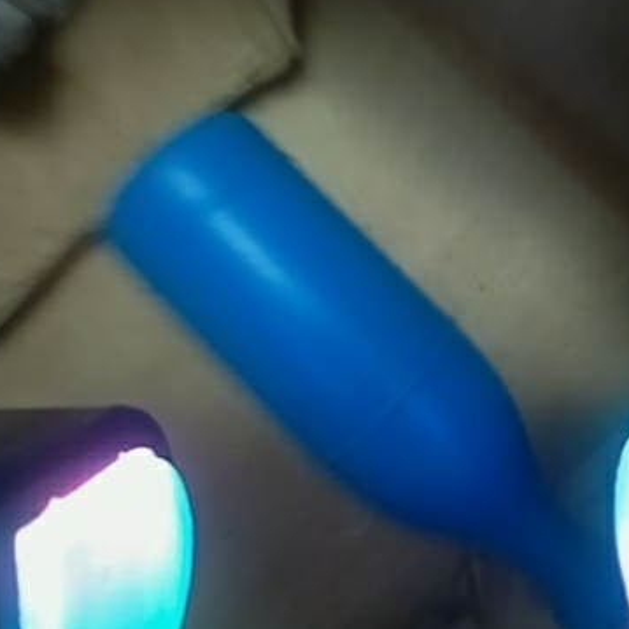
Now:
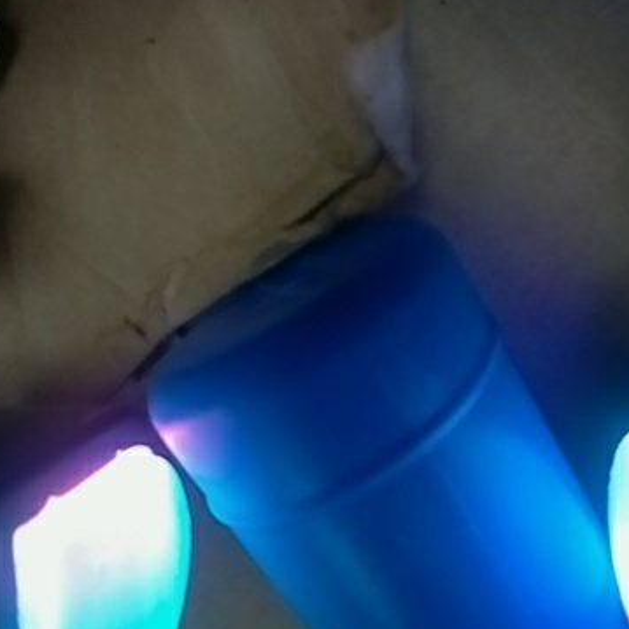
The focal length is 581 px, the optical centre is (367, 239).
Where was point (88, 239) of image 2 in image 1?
[106, 104]
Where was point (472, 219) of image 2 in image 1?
[346, 85]
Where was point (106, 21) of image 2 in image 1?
out of view
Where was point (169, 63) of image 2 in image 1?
out of view
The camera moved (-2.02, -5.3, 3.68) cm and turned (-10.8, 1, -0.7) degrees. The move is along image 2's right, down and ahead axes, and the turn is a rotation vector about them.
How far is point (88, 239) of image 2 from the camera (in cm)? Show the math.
In image 1: (106, 104)
Lens distortion: small
With the camera's turn undone = (106, 104) rotated by (10.8, -1, 0.7) degrees = (78, -24)
Parallax in y = -24 - 239 = -263 px
Pixels from centre = -24 - 239 = -263 px
Depth = (focal length · move down - pixels from centre · move ahead) / parallax = (581 · (-5.3) - (-263) · 3.68) / (-263) = (-3079.3 - (-967.84)) / (-263) = -2111.46 / (-263) = 8.0 cm
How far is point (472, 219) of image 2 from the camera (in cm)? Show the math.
In image 1: (346, 85)
Lens distortion: small
With the camera's turn undone = (346, 85) rotated by (10.8, -1, 0.7) degrees = (337, -40)
Parallax in y = -40 - 219 = -259 px
Pixels from centre = -40 - 239 = -279 px
Depth = (focal length · move down - pixels from centre · move ahead) / parallax = (581 · (-5.3) - (-279) · 3.68) / (-259) = (-3079.3 - (-1026.72)) / (-259) = -2052.58 / (-259) = 7.9 cm
